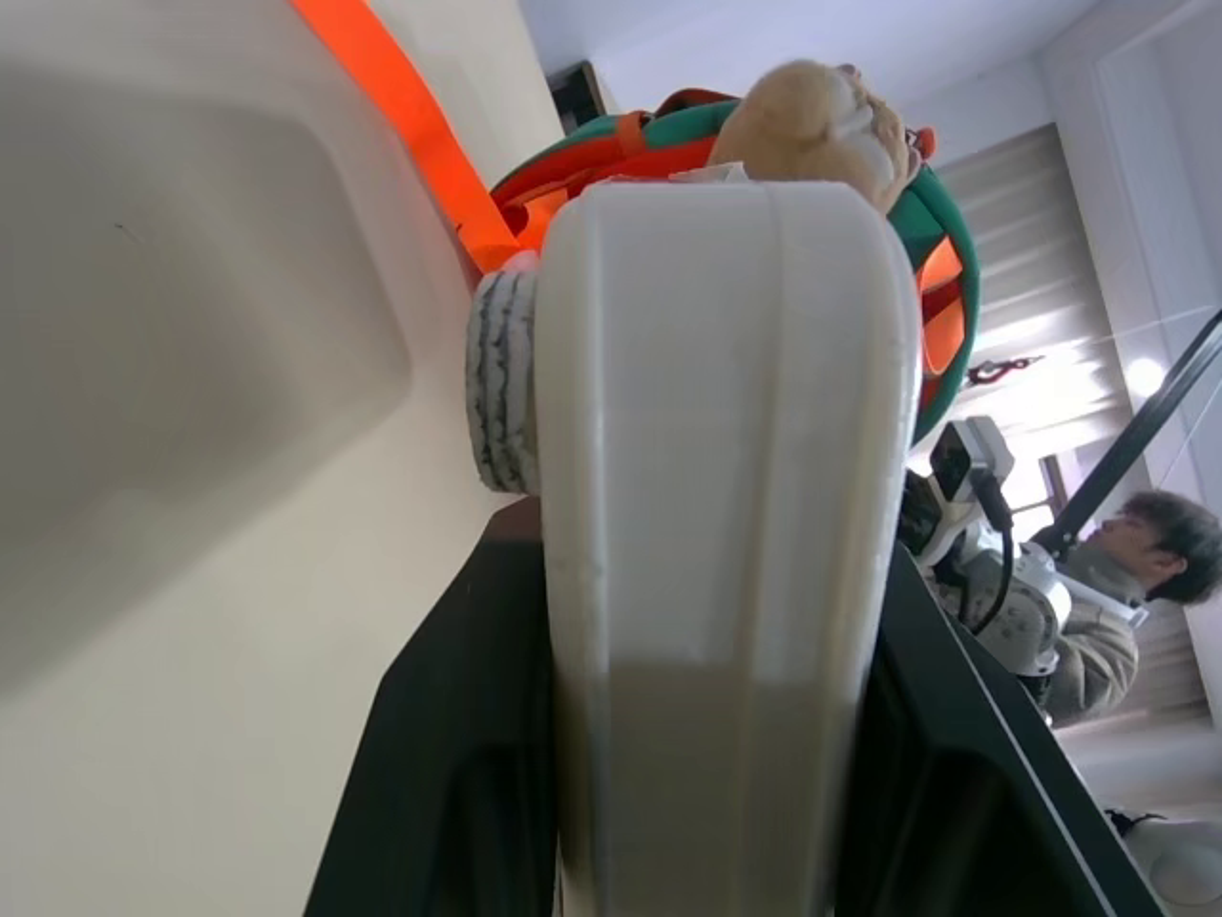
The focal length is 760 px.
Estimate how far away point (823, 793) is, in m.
0.06
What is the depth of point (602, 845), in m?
0.06
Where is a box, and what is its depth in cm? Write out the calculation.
Position in the image: (726, 476)
Opposite edges: (545, 548), (892, 548)
Size in the image = 892 - 545 = 347 px
True size: about 2.7 cm
Distance from the camera = focal length * true size / size in the image = 760 * 2.7 / 347 = 5.9 cm
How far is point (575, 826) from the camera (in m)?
0.06
